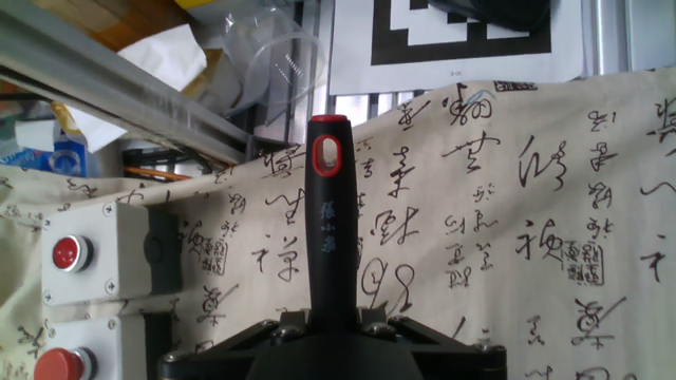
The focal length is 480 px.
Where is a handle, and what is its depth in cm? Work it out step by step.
Pixel: (330, 178)
Edge pixels: (306, 224), (356, 224)
Apparent span = 356 - 306 = 50 px
Actual span ≈ 1.6 cm
Depth = focal length × actual span / apparent span = 480 × 1.6 / 50 = 15.4 cm
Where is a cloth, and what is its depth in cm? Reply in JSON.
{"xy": [518, 172], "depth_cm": 37.5}
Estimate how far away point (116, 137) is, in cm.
39.0
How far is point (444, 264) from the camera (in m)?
0.38
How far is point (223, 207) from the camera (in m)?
0.45
